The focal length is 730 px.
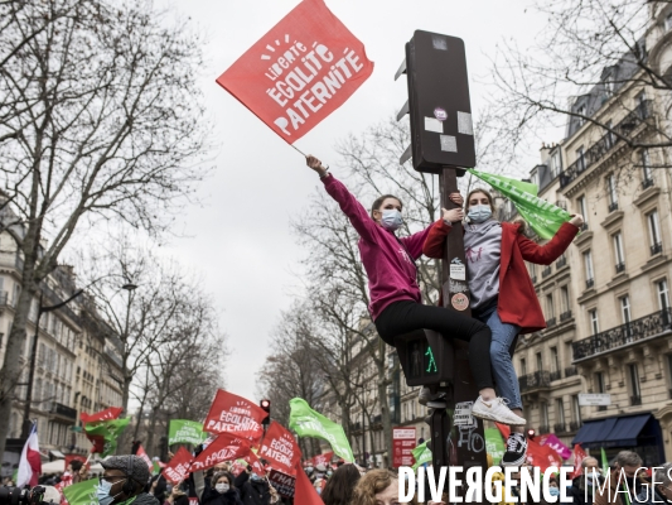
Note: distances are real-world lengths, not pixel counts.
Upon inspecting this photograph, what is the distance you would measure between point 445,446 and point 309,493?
2.87 ft

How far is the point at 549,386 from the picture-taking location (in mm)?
42053

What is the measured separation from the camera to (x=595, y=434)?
33.8 meters

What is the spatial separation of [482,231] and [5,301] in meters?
57.1

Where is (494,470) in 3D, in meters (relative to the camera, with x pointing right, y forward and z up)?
(0.86, 3.93, -1.17)

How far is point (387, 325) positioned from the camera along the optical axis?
13.9 ft

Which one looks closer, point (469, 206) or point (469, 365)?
point (469, 365)

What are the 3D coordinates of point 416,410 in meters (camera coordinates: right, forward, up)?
(8.46, 76.50, -16.58)

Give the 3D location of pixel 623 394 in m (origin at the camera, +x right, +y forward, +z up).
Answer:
(13.36, 33.75, -6.59)

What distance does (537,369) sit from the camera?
148 feet

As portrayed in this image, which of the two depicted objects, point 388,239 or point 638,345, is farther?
point 638,345

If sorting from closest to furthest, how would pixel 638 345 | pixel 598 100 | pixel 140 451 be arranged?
pixel 140 451 → pixel 638 345 → pixel 598 100

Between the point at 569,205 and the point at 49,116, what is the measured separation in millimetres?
31997

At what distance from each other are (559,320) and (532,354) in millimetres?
4233

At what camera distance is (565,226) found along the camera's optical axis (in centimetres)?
458

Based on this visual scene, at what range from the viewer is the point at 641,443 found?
31055 mm

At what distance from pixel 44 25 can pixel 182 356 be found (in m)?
33.2

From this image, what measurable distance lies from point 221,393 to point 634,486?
7768 millimetres

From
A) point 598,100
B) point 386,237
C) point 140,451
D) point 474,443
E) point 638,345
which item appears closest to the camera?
point 474,443

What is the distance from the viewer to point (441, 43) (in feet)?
15.1

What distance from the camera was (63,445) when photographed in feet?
244

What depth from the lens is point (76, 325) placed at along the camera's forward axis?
7878cm

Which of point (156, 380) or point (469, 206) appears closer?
point (469, 206)
